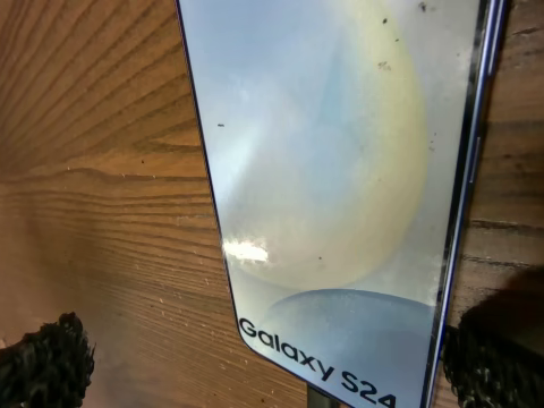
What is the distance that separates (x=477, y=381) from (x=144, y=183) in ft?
0.455

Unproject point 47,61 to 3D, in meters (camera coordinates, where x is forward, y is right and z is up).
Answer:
(0.168, -0.103, 0.065)

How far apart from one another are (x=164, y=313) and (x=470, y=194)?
0.176 m

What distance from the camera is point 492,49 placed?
0.065 m

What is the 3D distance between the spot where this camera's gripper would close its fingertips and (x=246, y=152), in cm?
5.0

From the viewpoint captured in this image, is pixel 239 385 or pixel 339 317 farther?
pixel 239 385

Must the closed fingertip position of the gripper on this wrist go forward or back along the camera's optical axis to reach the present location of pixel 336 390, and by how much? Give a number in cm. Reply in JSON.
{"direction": "forward", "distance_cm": 2.8}

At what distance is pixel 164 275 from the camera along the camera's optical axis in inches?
7.39

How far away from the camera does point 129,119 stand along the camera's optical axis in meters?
0.147

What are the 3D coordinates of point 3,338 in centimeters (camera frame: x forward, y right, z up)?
(71.5, -51.8, -26.0)

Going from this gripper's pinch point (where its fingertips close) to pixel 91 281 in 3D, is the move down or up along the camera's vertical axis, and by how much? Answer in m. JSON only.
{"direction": "down", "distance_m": 0.020}

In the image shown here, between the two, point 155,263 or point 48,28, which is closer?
point 48,28

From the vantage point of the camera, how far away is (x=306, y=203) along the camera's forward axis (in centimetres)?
9.7

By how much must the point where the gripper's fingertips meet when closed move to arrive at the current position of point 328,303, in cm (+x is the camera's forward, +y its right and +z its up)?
(1.3, 1.5, 0.5)

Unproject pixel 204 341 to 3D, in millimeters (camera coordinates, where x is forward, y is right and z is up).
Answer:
(193, -35, -72)

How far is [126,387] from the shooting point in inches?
12.85

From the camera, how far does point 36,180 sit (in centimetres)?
24.1

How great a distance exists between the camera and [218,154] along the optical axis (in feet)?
0.364

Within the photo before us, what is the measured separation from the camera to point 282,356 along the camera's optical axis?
0.445 feet

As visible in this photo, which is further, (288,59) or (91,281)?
(91,281)

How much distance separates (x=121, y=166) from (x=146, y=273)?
2.51 inches

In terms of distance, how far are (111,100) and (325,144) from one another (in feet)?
0.341

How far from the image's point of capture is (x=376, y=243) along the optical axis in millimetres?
88

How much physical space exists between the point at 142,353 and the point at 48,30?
20.8 cm

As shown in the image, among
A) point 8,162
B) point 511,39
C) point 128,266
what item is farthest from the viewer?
point 8,162

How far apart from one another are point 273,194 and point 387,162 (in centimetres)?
3.5

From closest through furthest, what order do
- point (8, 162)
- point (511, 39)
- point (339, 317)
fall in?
point (511, 39), point (339, 317), point (8, 162)
